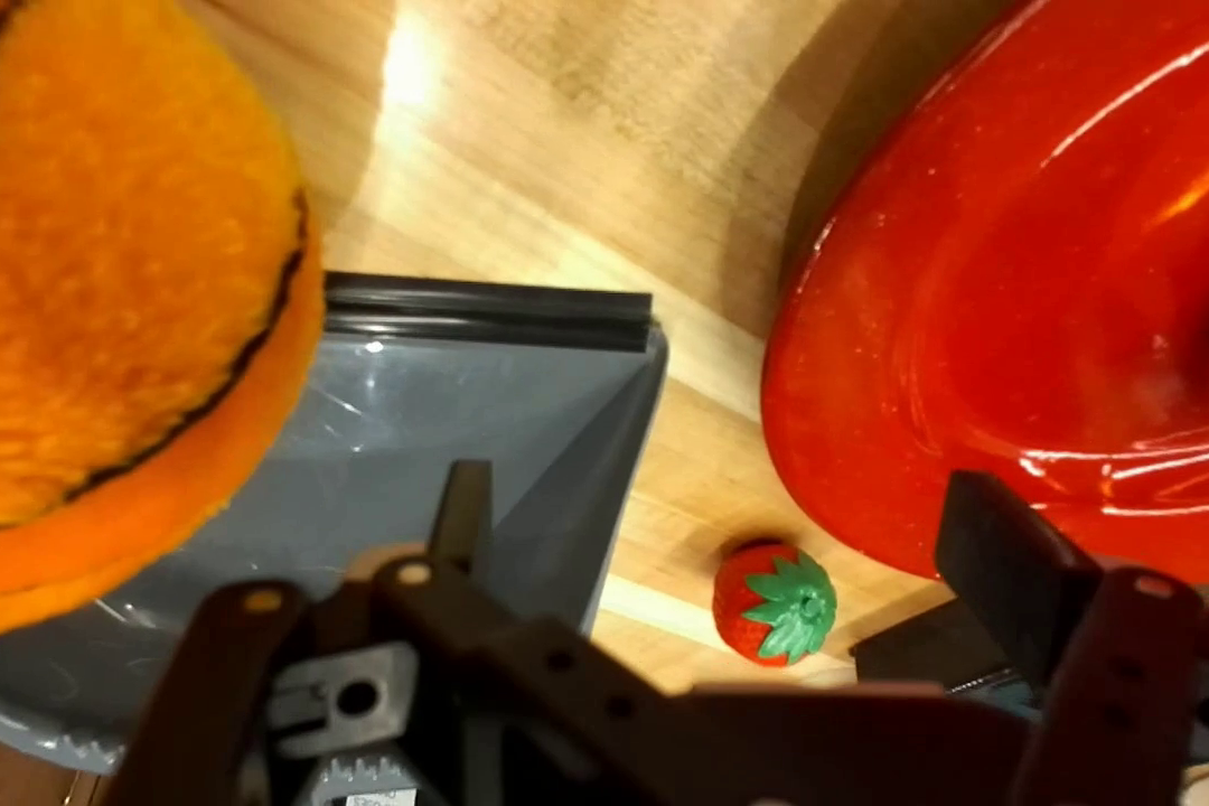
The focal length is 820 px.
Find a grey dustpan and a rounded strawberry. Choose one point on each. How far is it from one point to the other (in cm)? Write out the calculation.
Grey dustpan: at (411, 430), depth ~ 24.7 cm
Rounded strawberry: at (772, 606), depth ~ 28.3 cm
Gap in the image plane ~ 13.3 cm
Depth gap = 28.3 - 24.7 = 3.6 cm
Straight-line distance = sqrt(gap in the image plane**2 + depth gap**2) = sqrt(13.3**2 + 3.6**2) = 13.8 cm
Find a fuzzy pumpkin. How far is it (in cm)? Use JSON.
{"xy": [76, 292], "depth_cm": 10.9}
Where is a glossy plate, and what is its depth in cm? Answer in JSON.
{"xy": [982, 302], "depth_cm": 20.6}
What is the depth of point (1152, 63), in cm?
15.4
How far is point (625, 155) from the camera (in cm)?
18.4
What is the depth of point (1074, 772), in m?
0.073
